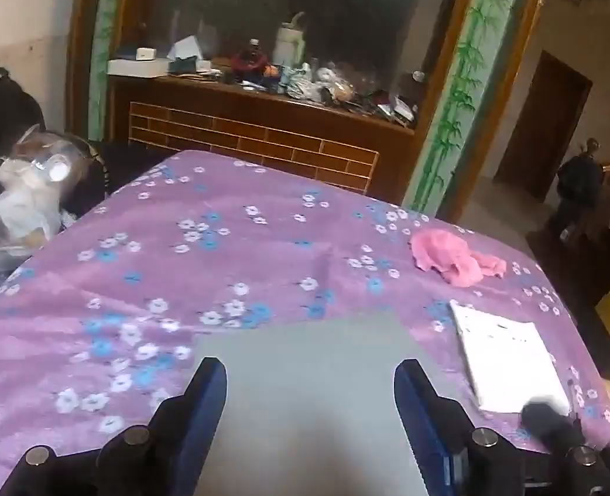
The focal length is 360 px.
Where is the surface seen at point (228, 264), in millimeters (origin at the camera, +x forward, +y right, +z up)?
(463, -100, -21)

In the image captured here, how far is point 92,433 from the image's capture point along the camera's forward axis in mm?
227

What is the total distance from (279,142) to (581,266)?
9.672 feet

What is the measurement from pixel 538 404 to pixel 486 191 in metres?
3.847

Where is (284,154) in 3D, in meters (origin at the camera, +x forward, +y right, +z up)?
(1.244, -0.074, 0.330)

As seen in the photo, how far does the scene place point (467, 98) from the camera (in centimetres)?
121.3

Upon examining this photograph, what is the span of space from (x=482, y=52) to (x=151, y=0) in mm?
1350

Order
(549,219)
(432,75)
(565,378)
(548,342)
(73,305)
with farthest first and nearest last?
(549,219)
(432,75)
(548,342)
(565,378)
(73,305)

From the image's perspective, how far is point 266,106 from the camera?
1.162 meters

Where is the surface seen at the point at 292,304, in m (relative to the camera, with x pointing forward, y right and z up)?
(0.428, -0.014, -0.067)

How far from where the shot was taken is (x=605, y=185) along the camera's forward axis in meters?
2.341

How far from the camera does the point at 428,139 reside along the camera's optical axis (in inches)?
51.99

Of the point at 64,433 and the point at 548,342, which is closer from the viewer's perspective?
the point at 64,433

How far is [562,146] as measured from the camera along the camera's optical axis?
12.007 ft

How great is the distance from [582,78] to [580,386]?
15.797ft

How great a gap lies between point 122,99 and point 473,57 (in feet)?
4.500

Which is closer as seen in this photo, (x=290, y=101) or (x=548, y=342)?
(x=548, y=342)

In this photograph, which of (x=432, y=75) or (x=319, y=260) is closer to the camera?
(x=319, y=260)

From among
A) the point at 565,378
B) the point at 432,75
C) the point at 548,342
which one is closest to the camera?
the point at 565,378

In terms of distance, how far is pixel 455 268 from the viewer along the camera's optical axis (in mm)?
560

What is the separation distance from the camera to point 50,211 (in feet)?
2.935

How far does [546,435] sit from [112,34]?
169.3 centimetres

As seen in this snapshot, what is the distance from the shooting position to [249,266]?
47.1cm
